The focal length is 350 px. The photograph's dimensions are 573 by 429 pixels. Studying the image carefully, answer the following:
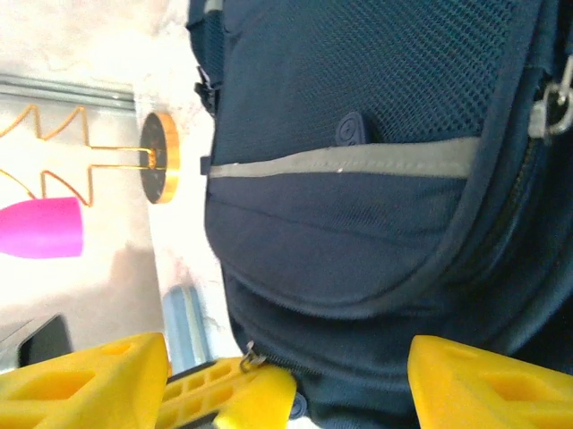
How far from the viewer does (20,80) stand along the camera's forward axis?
66.2 centimetres

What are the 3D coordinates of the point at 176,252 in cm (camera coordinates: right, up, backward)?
(-18.2, -5.8, -58.6)

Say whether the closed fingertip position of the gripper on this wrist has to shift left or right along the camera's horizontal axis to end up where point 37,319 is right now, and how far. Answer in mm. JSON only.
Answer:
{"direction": "left", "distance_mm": 106}

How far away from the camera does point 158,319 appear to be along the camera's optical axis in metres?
0.727

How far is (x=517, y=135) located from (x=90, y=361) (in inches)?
4.35

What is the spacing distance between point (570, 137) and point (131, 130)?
84.3 centimetres

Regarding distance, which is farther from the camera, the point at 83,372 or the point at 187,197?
the point at 187,197

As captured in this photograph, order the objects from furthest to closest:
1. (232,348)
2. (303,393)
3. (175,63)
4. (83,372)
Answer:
1. (175,63)
2. (232,348)
3. (303,393)
4. (83,372)

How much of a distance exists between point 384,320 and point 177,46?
546 mm

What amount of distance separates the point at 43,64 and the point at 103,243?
1.145 feet

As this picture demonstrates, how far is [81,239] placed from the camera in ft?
1.517

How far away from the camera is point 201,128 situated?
0.481 meters

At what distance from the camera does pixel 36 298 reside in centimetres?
61.7

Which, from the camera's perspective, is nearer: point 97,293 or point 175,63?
point 175,63

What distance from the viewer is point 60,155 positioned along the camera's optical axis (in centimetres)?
69.8

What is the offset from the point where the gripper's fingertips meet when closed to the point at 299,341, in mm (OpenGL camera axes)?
(5, -13, -46)

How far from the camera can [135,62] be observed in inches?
26.84

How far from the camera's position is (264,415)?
14.3cm

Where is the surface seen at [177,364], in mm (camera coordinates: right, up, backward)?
(-153, -206, -492)

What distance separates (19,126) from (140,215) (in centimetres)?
27.5

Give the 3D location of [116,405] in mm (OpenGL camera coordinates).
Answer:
(-33, -37, -69)

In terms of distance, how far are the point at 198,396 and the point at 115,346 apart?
3.45 inches

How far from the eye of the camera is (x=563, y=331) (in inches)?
3.55

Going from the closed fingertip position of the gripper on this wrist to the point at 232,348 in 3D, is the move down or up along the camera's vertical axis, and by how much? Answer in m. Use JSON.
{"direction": "down", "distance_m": 0.130}

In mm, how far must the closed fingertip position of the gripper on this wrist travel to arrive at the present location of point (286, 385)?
74

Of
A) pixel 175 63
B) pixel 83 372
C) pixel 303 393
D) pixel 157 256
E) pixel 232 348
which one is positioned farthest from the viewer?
pixel 157 256
